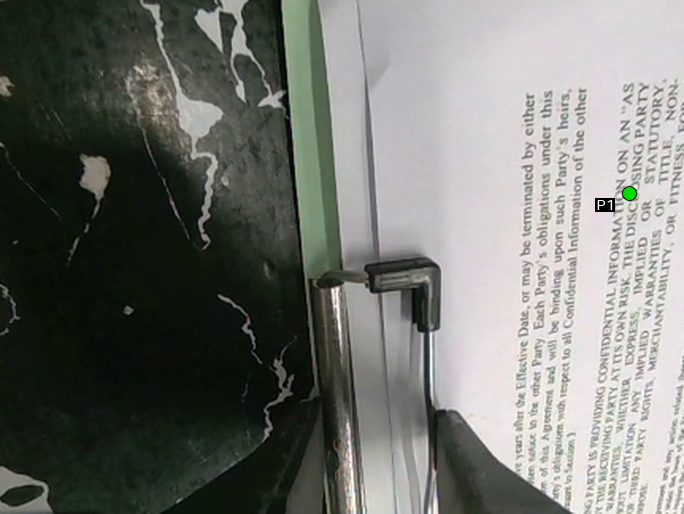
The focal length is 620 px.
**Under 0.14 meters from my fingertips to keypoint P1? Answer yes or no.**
yes

